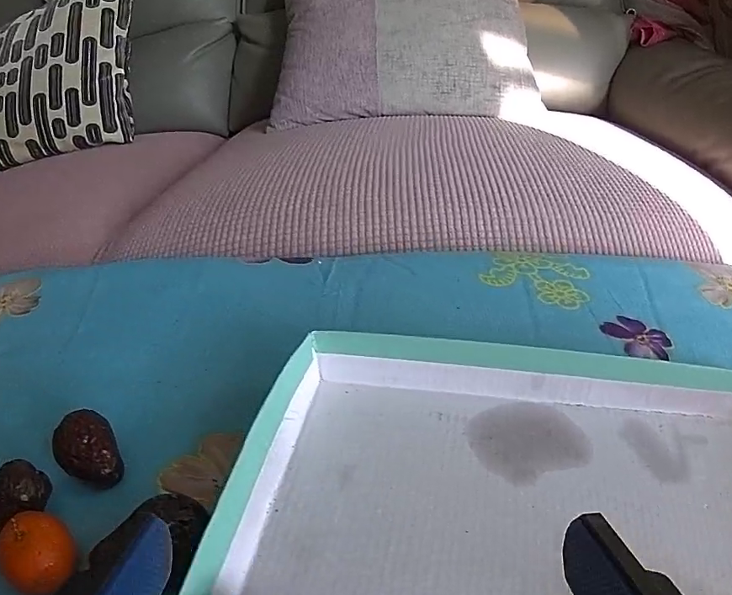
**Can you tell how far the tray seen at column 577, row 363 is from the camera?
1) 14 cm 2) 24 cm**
2) 24 cm

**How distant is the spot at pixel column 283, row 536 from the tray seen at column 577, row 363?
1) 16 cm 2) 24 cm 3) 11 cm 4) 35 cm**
1) 16 cm

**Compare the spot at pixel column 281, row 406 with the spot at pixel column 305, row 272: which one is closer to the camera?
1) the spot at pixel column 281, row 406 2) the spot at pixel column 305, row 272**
1) the spot at pixel column 281, row 406

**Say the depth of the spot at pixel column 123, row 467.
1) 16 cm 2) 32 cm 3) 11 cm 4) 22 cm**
4) 22 cm

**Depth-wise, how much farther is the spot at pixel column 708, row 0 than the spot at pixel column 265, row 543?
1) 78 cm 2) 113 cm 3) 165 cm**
1) 78 cm

